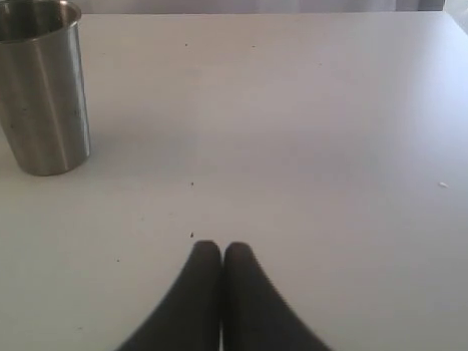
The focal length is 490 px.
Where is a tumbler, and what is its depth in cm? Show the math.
Location: (27, 86)
Edges: (5, 0), (85, 160)
Apparent span = sqrt((85 - 5)**2 + (160 - 0)**2) = 179 px
Real span ~ 14.0 cm
Depth = focal length * real span / apparent span = 490 * 14.0 / 179 = 38.3 cm
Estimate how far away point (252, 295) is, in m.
0.090
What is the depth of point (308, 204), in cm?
37.4
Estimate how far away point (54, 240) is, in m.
0.350
